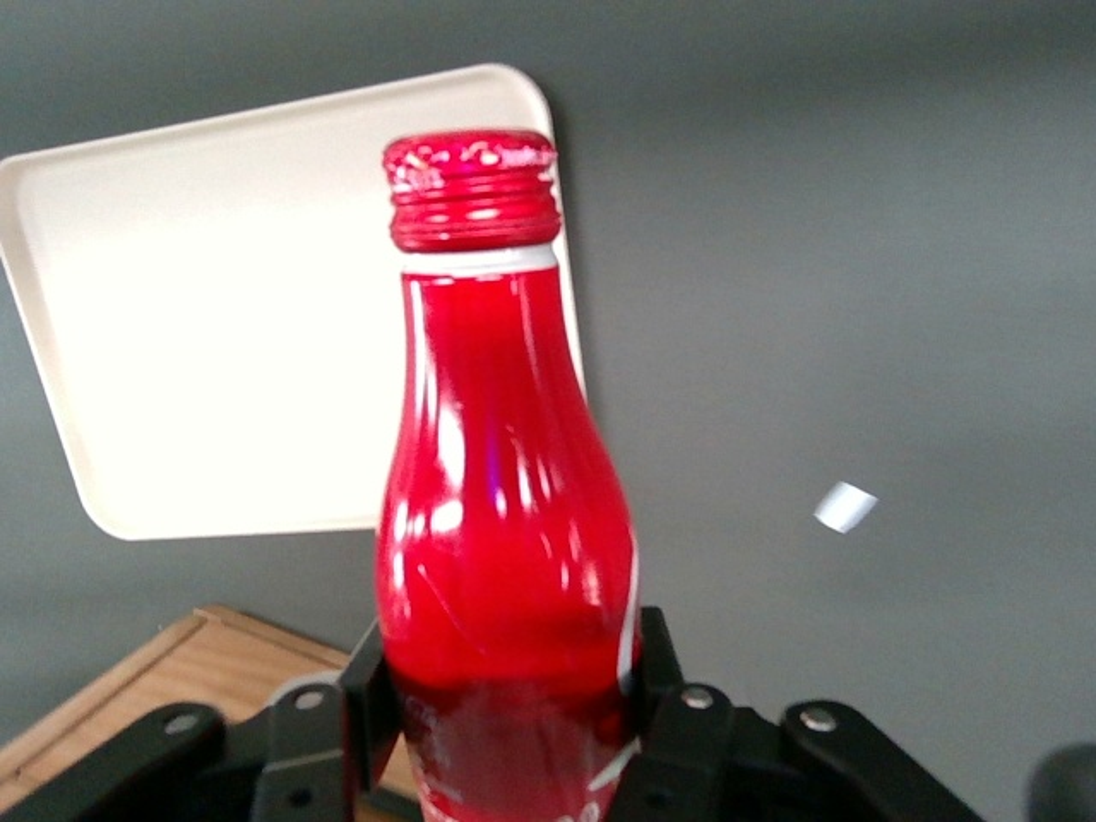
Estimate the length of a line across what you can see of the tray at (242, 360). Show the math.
Physical size ≈ 26.2 cm
Edge pixels: (260, 109), (342, 528)
Apparent size = sqrt((342 - 260)^2 + (528 - 109)^2) = 427 px
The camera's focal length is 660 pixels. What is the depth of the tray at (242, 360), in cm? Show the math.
Distance = focal length * physical size / apparent size = 660 * 26.2 / 427 = 40.5 cm
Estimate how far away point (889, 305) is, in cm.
35.8
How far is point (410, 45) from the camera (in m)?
0.356
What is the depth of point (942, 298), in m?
0.352
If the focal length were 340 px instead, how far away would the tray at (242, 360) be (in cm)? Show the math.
Distance = focal length * physical size / apparent size = 340 * 26.2 / 427 = 20.9 cm
